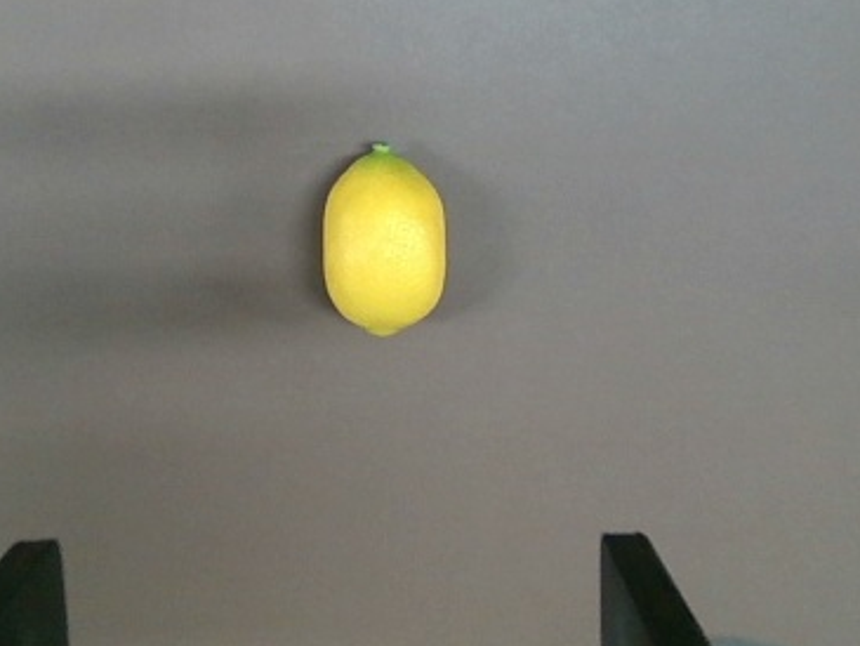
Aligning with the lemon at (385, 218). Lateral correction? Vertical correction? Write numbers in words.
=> One centimetre right / three centimetres up.
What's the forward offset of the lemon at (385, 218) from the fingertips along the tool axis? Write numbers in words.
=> Twenty-six centimetres.
